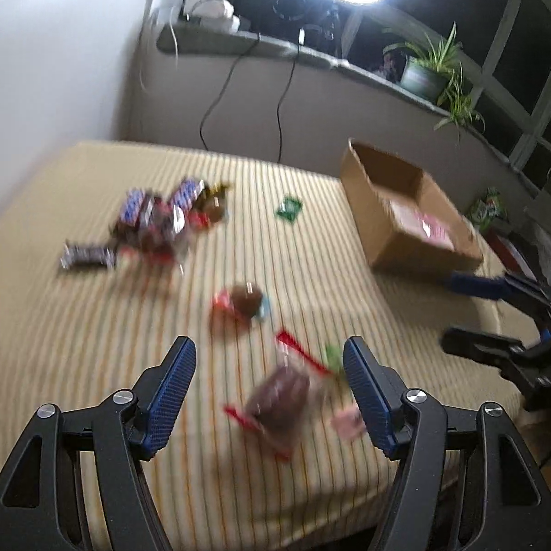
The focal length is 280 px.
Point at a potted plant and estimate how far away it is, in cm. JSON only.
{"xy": [429, 71], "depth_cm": 56.7}
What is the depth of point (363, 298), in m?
0.276
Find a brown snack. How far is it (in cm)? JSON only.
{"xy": [246, 297], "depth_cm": 21.7}
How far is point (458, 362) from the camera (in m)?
0.246
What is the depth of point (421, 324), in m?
0.271
